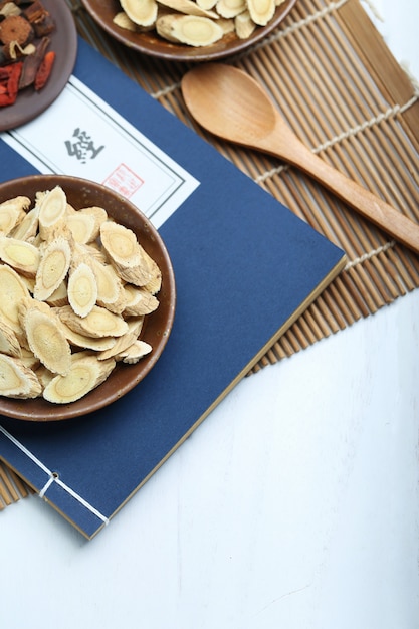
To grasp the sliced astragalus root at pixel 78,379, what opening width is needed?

19 millimetres

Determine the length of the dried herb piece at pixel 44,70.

25 millimetres

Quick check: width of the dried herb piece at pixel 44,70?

7 millimetres

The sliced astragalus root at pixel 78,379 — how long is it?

40 millimetres

